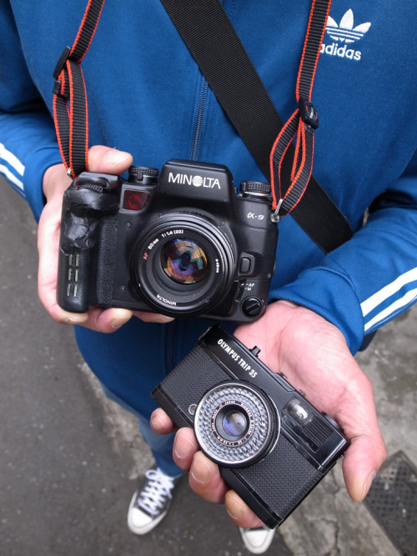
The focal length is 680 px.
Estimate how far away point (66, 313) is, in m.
0.462
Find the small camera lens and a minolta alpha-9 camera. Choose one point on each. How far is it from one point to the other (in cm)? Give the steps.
Small camera lens: pixel (236, 423), depth ≈ 47.7 cm
Minolta alpha-9 camera: pixel (168, 243), depth ≈ 47.6 cm
Offset in the image plane ≈ 13.6 cm
Depth offset = 47.7 - 47.6 = 0.1 cm
Distance = √(offset in the image plane² + depth offset²) = √(13.6² + 0.1²) = 13.6 cm
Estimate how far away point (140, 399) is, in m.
0.588
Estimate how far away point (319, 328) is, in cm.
46.3
